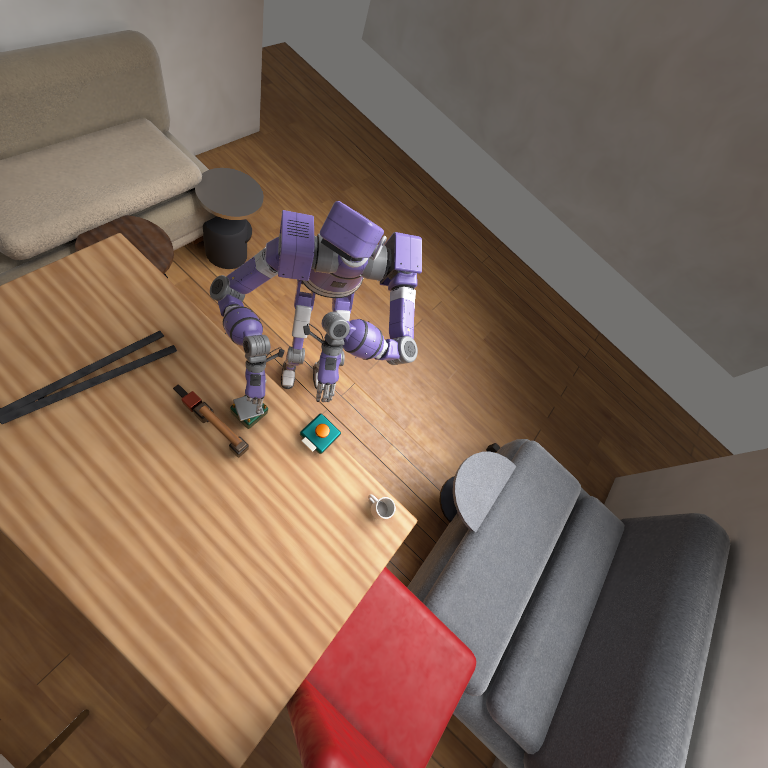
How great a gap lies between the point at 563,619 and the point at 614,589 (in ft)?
0.985

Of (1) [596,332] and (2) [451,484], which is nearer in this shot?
(2) [451,484]

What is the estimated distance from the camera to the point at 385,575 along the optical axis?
1.563m

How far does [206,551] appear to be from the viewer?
4.105 feet

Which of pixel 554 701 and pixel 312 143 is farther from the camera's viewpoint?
pixel 312 143

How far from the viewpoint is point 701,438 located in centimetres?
335.2

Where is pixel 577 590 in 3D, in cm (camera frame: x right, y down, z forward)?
(94.1, 100.4, 185.9)

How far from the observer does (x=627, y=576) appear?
1.838 meters

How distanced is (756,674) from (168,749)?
2.284 m

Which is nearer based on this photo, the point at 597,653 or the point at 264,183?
the point at 597,653

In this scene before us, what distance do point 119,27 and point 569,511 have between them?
3.349 metres

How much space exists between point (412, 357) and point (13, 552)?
1.917 m

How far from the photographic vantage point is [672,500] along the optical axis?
2.275 metres

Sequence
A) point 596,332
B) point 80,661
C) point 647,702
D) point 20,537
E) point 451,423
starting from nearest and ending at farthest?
point 20,537, point 647,702, point 80,661, point 451,423, point 596,332

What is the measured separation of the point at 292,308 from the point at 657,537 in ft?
7.918

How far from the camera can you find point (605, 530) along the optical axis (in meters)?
2.042

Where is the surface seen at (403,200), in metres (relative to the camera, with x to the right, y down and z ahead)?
(0.168, -1.582, 3.294)

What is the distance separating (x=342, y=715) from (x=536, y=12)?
468.6cm

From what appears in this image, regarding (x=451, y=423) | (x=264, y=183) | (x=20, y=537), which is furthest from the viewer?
(x=264, y=183)

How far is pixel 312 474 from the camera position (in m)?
1.452

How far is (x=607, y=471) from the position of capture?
2.874 meters

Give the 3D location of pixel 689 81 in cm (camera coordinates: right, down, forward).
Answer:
(222.5, -220.3, 278.3)

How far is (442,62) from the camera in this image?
370.5cm
